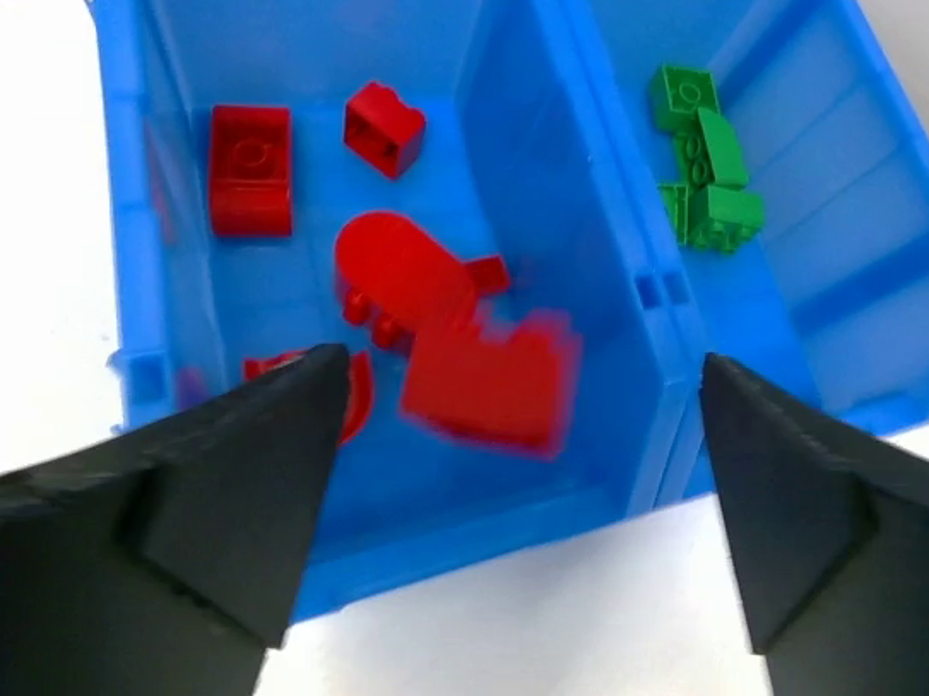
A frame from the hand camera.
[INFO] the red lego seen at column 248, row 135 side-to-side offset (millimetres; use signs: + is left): 124
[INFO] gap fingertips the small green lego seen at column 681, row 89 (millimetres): 271
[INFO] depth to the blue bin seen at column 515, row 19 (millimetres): 265
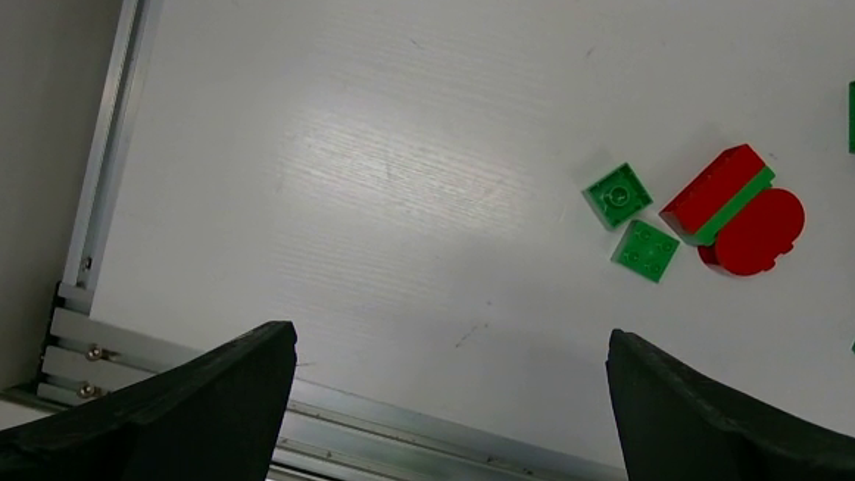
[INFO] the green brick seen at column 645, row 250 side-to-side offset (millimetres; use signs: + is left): -119
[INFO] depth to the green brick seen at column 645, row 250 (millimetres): 381
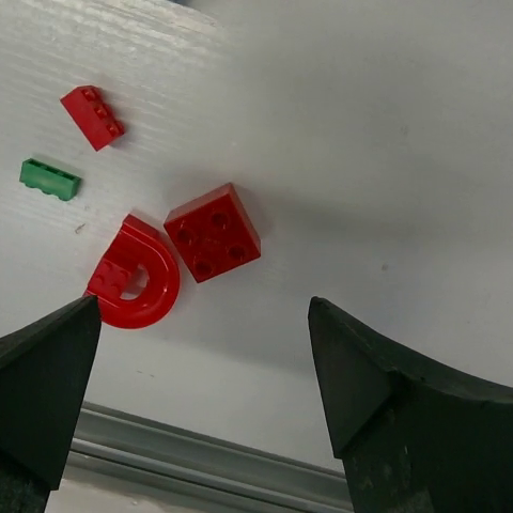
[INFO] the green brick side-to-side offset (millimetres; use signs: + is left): 75
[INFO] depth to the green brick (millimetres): 185
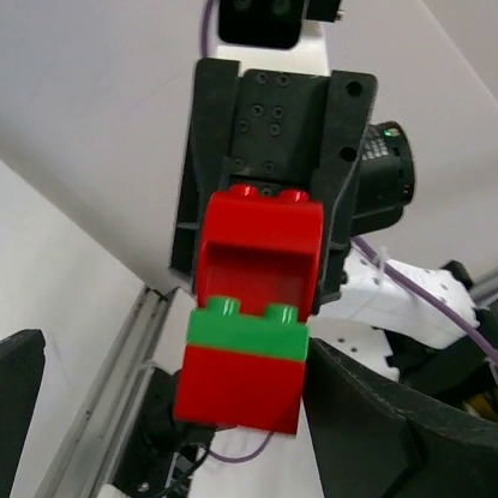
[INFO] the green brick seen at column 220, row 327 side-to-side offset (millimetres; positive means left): -15
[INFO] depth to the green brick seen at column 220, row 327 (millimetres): 125
